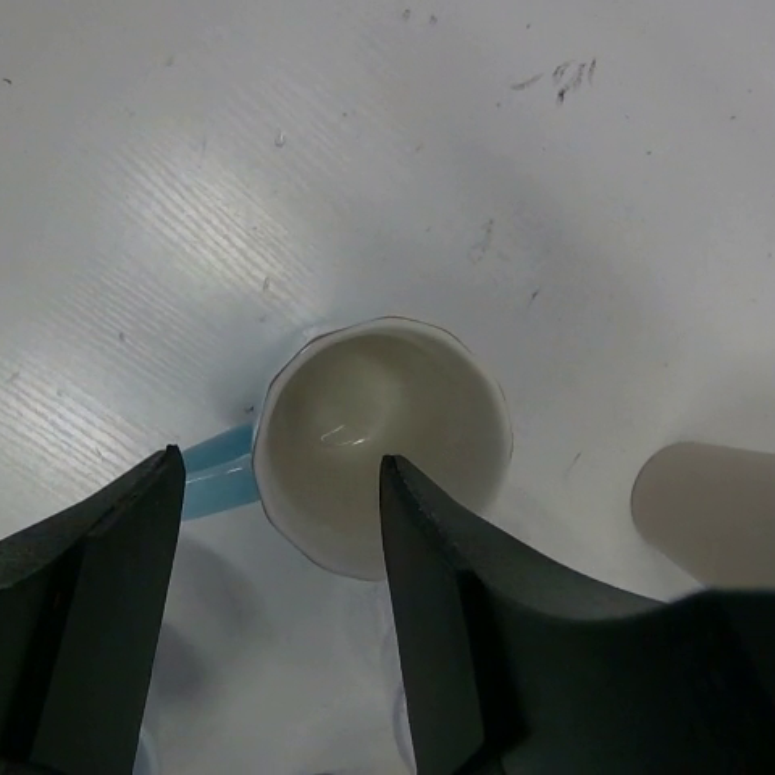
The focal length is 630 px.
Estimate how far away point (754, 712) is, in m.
0.031
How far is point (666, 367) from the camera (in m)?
0.324
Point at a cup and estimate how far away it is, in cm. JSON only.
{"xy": [388, 386], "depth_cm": 28.8}
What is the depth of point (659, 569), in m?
0.338
